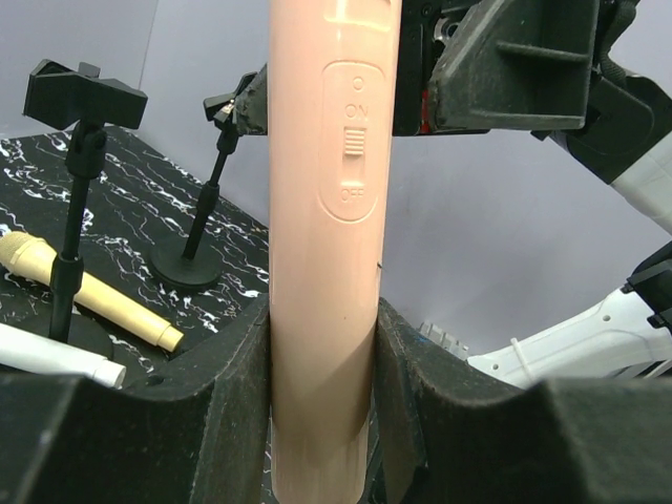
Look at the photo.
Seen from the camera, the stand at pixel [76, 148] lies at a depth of 0.288 m.
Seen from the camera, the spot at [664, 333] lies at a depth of 0.375 m.
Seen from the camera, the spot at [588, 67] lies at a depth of 0.146 m.
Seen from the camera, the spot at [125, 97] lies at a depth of 0.276 m.
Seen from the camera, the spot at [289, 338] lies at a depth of 0.113 m.
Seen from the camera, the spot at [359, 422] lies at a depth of 0.122 m.
